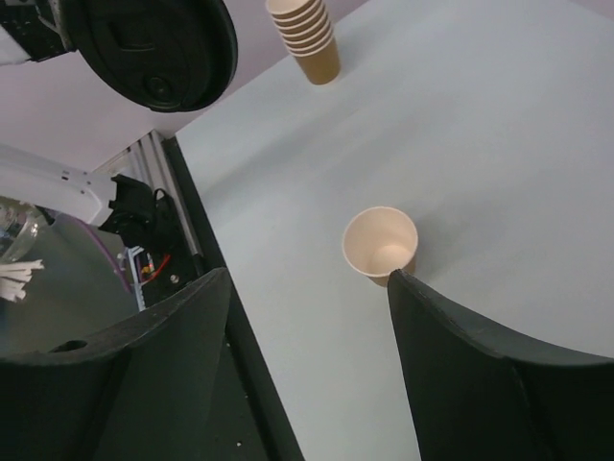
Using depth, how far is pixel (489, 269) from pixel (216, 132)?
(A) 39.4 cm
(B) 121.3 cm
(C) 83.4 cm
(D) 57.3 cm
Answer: D
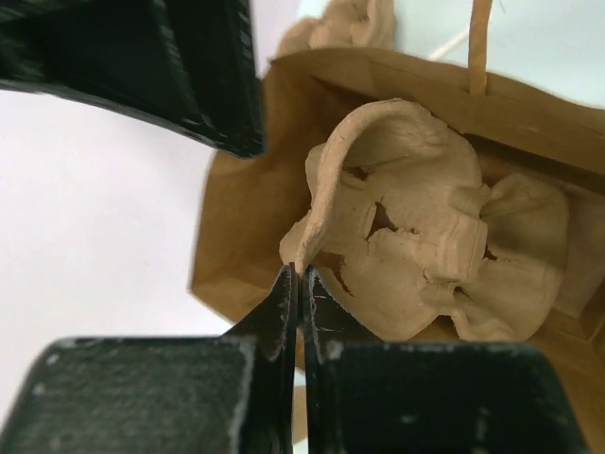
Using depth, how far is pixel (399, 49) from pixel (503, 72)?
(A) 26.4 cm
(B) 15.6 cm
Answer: B
